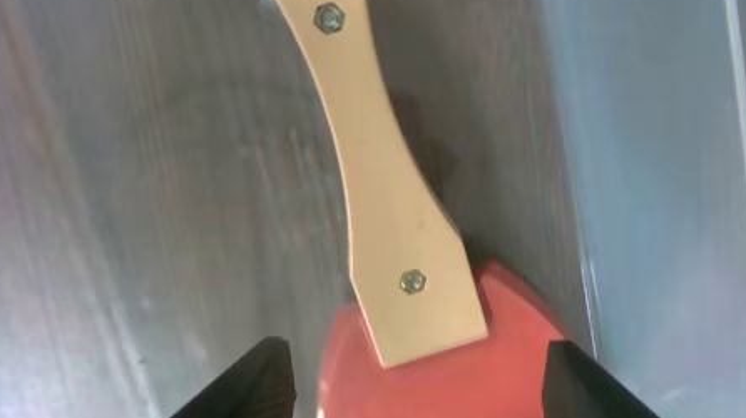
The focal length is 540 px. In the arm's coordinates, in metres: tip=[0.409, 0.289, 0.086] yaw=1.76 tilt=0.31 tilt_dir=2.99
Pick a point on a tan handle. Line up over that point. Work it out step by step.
Tan handle: pixel (422, 311)
Going straight down, the gripper lands at: (389, 261)
Gap right in the picture ≈ 0.009 m
Gap up in the picture ≈ -0.015 m
Picture right, in the arm's axes = (cos(yaw), sin(yaw)) = (cos(1.76), sin(1.76)) = (-0.188, 0.982)
Picture up, in the arm's axes = (-sin(yaw), cos(yaw)) = (-0.982, -0.188)
Move = gap right × picture right + gap up × picture up = 0.009 × (-0.188, 0.982) + (-0.015) × (-0.982, -0.188) = (0.013, 0.012) m
Target = tip + move = (0.409, 0.289) + (0.013, 0.012) = (0.422, 0.301) m
Length of the move = √(0.013² + 0.012²) = 0.018 m
Lined up before moving (within 0.02 m)? 0.018 < 0.02, so yes
